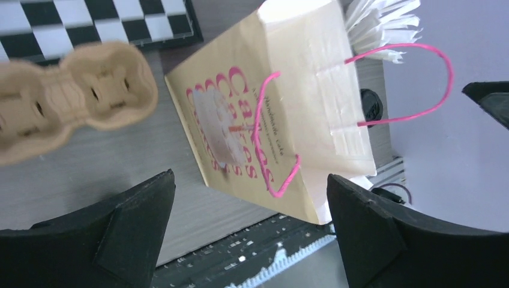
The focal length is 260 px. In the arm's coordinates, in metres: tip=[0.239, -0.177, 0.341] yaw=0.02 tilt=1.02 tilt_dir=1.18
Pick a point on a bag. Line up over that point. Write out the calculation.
Bag: pixel (260, 136)
Going straight down, the gripper lands at: (145, 160)
Gap right in the image ≈ 0.069 m
Gap up in the image ≈ 0.030 m
Image right, in the arm's axes = (cos(yaw), sin(yaw)) = (cos(0.02), sin(0.02)) = (1.000, 0.020)
Image up, in the arm's axes = (-sin(yaw), cos(yaw)) = (-0.020, 1.000)
Move = gap right · image right + gap up · image up = 0.069 · (1.000, 0.020) + 0.030 · (-0.020, 1.000) = (0.068, 0.031) m
Target = tip + move = (0.239, -0.177) + (0.068, 0.031) = (0.307, -0.146) m
Length of the move = √(0.068² + 0.031²) = 0.075 m
Already lined up (within 0.02 m)? 0.075 ≥ 0.02, so no
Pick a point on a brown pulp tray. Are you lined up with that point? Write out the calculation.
Brown pulp tray: pixel (94, 91)
Going straight down, the gripper lands at: (145, 160)
Gap right in the image ≈ -0.075 m
Gap up in the image ≈ 0.098 m
Image right, in the arm's axes = (cos(yaw), sin(yaw)) = (cos(0.02), sin(0.02)) = (1.000, 0.020)
Image up, in the arm's axes = (-sin(yaw), cos(yaw)) = (-0.020, 1.000)
Move = gap right · image right + gap up · image up = -0.075 · (1.000, 0.020) + 0.098 · (-0.020, 1.000) = (-0.077, 0.097) m
Target = tip + move = (0.239, -0.177) + (-0.077, 0.097) = (0.162, -0.080) m
Length of the move = √((-0.077)² + 0.097²) = 0.124 m
Lined up (within 0.02 m)? 0.124 ≥ 0.02, so no
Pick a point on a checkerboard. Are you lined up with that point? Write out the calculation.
Checkerboard: pixel (47, 26)
Going straight down, the gripper lands at: (145, 160)
Gap right in the image ≈ -0.128 m
Gap up in the image ≈ 0.180 m
Image right, in the arm's axes = (cos(yaw), sin(yaw)) = (cos(0.02), sin(0.02)) = (1.000, 0.020)
Image up, in the arm's axes = (-sin(yaw), cos(yaw)) = (-0.020, 1.000)
Move = gap right · image right + gap up · image up = -0.128 · (1.000, 0.020) + 0.180 · (-0.020, 1.000) = (-0.132, 0.177) m
Target = tip + move = (0.239, -0.177) + (-0.132, 0.177) = (0.107, 0.000) m
Length of the move = √((-0.132)² + 0.177²) = 0.221 m
Lined up (within 0.02 m)? 0.221 ≥ 0.02, so no
